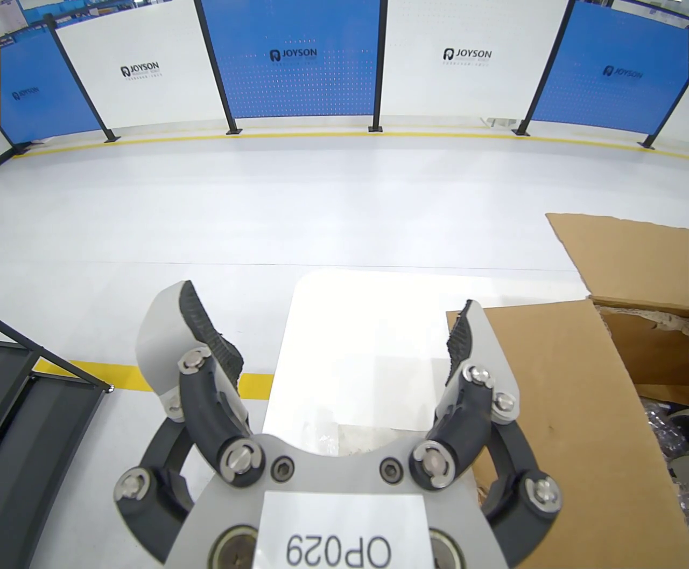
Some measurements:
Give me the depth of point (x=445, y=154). 217 centimetres.
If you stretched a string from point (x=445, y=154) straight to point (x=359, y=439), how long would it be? 248 centimetres.
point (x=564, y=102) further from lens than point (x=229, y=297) Yes.
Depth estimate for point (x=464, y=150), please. 222 centimetres.
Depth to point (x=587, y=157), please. 220 centimetres.
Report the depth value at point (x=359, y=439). 30 centimetres.
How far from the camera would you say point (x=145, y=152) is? 231 centimetres.
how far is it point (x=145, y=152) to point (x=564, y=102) 397 centimetres.
